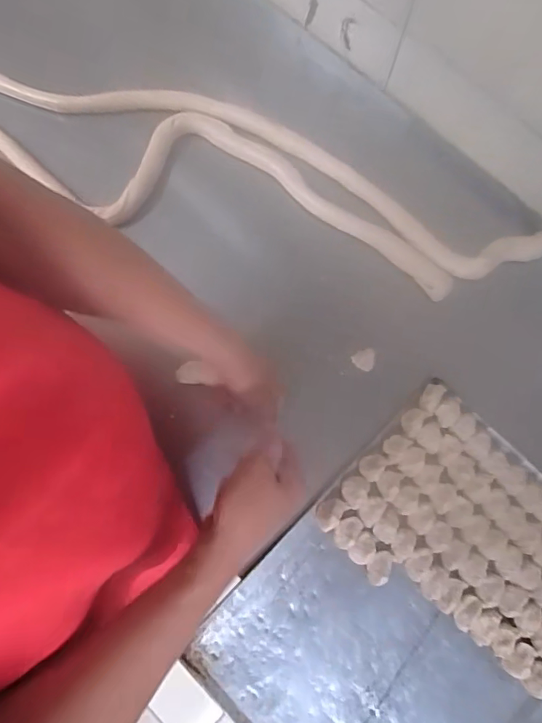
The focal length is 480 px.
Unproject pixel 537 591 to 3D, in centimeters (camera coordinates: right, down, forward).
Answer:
(30.9, 26.6, 55.6)

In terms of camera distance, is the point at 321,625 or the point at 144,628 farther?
the point at 321,625

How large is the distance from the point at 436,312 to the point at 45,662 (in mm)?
554

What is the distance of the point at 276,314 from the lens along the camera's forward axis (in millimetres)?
666

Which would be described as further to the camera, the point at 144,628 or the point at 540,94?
the point at 540,94

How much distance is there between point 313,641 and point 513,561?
25.1 cm

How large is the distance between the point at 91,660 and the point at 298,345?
0.418 metres

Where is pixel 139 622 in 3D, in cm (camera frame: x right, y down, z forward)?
(-10.0, 19.7, 36.3)

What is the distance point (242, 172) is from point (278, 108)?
254 millimetres

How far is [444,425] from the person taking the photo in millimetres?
596

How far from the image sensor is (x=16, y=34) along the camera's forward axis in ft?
2.939

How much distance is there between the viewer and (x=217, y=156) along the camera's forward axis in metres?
0.699

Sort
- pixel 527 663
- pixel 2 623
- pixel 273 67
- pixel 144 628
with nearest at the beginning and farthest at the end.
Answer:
pixel 2 623 < pixel 144 628 < pixel 527 663 < pixel 273 67

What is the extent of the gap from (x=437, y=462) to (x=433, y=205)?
16.69 inches

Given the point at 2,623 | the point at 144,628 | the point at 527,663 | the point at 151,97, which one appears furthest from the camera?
the point at 151,97

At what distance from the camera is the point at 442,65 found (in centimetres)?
62.6

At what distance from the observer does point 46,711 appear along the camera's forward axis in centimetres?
32.4

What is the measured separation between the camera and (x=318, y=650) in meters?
0.551

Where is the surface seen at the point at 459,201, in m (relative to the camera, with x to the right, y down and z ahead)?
(0.292, -0.249, 0.745)

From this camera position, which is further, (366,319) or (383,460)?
(366,319)

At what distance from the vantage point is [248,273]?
0.689 meters

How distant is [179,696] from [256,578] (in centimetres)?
101.5

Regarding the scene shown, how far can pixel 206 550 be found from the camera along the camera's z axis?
0.384m
